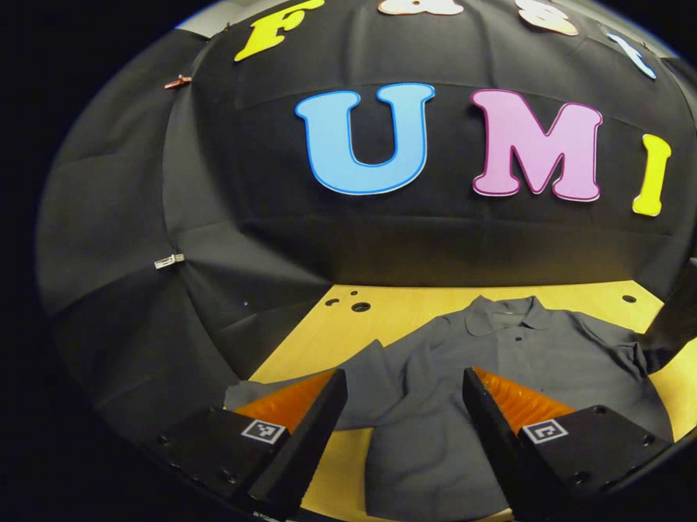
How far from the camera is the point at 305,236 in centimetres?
73.3

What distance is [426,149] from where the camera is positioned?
502mm

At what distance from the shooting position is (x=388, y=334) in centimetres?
55.1

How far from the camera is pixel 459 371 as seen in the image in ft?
1.292

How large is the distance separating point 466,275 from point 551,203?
1.098ft

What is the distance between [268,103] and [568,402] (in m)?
1.003

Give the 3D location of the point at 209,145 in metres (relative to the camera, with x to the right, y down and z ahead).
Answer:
(-0.472, -0.406, 0.631)

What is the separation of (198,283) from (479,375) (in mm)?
810

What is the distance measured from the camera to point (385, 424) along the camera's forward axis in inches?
12.02

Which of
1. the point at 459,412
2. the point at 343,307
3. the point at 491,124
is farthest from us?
the point at 343,307

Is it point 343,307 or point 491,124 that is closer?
point 491,124

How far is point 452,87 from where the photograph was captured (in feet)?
1.316

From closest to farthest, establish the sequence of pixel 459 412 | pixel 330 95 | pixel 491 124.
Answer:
1. pixel 459 412
2. pixel 491 124
3. pixel 330 95

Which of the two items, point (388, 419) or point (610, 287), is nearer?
point (388, 419)

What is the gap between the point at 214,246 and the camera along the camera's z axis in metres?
0.721

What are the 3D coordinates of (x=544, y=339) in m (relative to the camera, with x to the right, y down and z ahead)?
(0.415, 0.202, 0.393)

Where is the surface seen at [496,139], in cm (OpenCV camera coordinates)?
(31.5, -31.9, 42.7)

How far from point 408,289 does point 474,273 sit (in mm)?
210

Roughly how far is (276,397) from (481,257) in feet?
2.117

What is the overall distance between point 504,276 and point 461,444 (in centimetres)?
54.6

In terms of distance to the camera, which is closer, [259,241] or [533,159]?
[533,159]

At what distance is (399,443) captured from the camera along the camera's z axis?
0.866 ft

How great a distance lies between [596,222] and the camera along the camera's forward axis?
0.417 m
